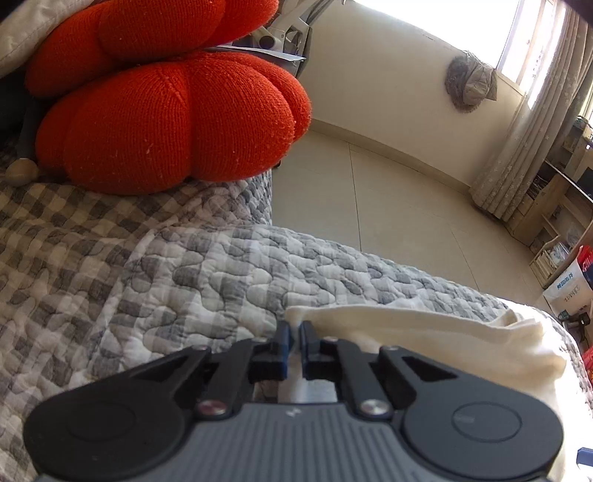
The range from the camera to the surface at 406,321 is 15.6 centimeters.
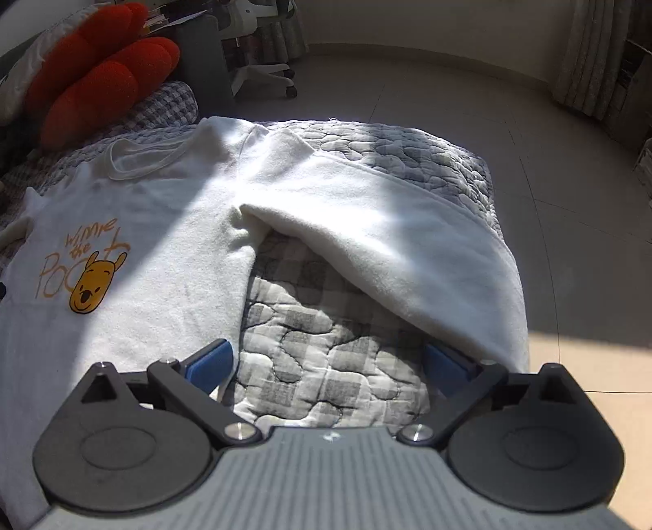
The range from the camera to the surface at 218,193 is 21.8 centimeters.
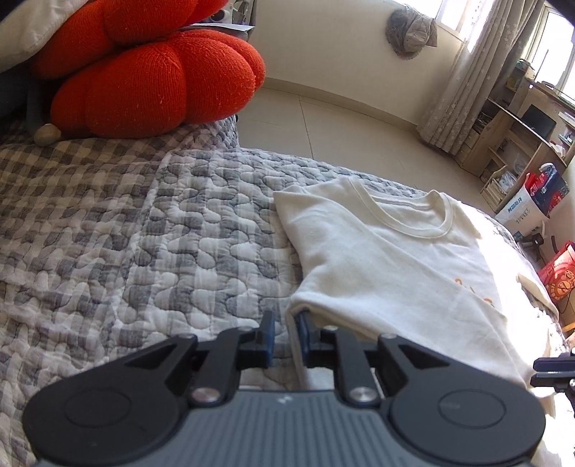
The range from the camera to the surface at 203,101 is 28.4 centimeters.
